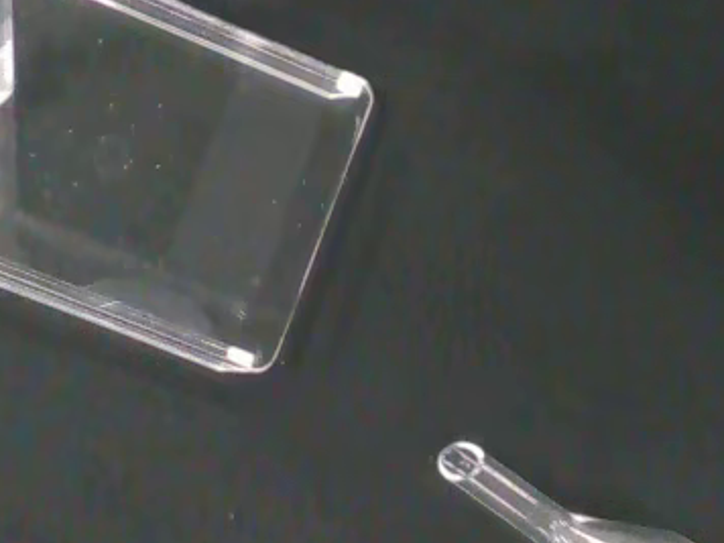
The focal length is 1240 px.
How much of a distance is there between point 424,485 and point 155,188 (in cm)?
10.9

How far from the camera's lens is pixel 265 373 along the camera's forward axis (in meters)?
0.33

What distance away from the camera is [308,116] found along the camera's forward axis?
1.188ft

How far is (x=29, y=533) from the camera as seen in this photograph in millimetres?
306

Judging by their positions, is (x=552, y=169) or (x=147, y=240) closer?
(x=147, y=240)

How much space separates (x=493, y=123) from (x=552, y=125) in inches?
0.77

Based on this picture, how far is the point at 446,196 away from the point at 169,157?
8.1 cm

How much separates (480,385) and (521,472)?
26mm

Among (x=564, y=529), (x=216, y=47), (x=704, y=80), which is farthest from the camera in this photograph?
(x=704, y=80)

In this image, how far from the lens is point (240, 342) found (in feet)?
1.10

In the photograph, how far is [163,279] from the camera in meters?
0.34

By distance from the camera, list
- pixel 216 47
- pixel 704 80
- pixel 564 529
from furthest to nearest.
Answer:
pixel 704 80
pixel 216 47
pixel 564 529

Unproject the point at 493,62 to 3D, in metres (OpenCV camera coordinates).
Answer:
(0.041, -0.066, 0.385)

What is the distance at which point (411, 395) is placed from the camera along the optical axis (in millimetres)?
341

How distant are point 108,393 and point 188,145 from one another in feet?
0.24

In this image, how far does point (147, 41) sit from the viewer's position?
1.175 feet

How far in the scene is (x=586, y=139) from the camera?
383 millimetres

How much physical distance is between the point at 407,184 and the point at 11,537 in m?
0.14

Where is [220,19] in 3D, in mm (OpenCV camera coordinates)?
(-42, -75, 366)

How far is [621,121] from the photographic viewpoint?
388 mm

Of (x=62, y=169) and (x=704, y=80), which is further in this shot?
(x=704, y=80)

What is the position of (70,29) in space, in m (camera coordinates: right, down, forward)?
(-0.083, -0.069, 0.353)
